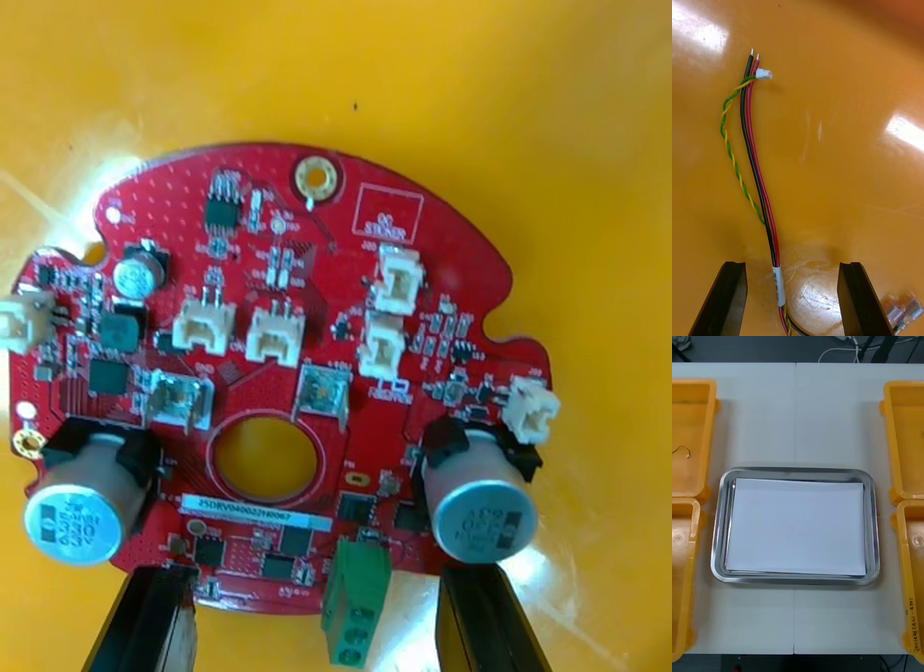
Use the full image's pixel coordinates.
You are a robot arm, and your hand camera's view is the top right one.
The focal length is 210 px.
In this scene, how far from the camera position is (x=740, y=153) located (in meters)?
0.099

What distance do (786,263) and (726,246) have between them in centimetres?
3.4

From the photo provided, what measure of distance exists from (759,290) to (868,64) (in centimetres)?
12.8

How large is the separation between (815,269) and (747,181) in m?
0.060

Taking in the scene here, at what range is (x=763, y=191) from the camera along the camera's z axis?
0.101m

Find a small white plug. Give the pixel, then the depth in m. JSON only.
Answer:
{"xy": [764, 74], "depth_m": 0.084}

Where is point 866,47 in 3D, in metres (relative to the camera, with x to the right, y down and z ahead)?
(0.032, -0.052, 0.089)

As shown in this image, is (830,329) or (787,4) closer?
(787,4)

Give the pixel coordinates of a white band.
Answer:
[778, 286]

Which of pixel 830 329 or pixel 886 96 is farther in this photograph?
pixel 830 329

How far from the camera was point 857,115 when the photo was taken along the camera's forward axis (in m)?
0.095

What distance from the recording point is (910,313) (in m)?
0.112

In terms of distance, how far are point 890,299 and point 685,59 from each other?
16.1 cm

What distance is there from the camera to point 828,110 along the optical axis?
0.310 ft

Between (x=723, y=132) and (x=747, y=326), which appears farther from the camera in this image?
(x=747, y=326)

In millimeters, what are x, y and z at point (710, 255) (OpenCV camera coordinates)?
(-44, 47, 110)

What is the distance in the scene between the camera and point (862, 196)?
4.05 inches

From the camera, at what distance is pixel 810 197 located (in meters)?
0.103

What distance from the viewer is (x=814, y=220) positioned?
0.105m
